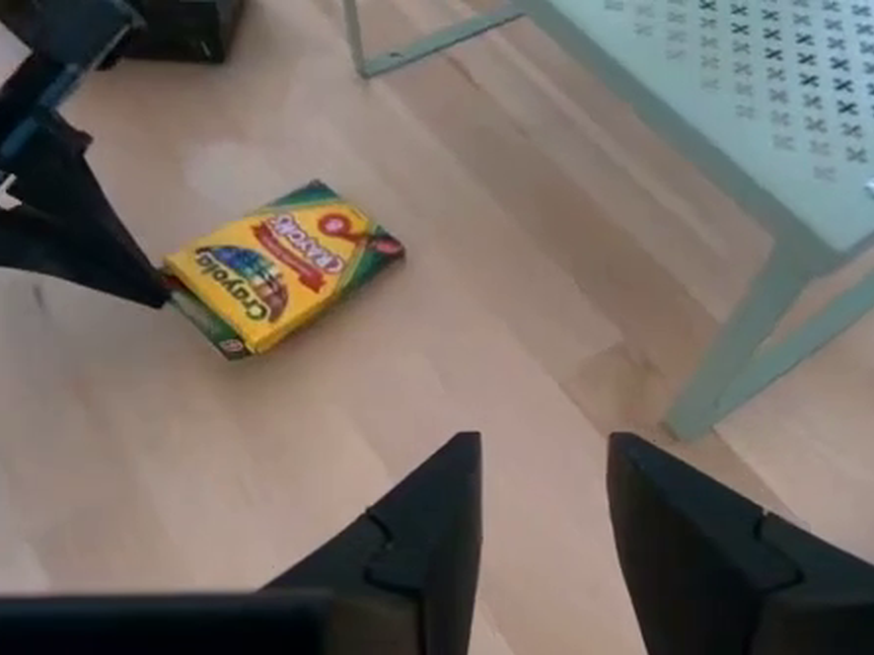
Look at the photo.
Checking: how far is the yellow crayon box from my camera right now?
Options: 66.6 cm | 136.2 cm | 32.6 cm
32.6 cm

The yellow crayon box, length end to end?
Options: 10.6 cm | 37.6 cm | 20.0 cm
10.6 cm

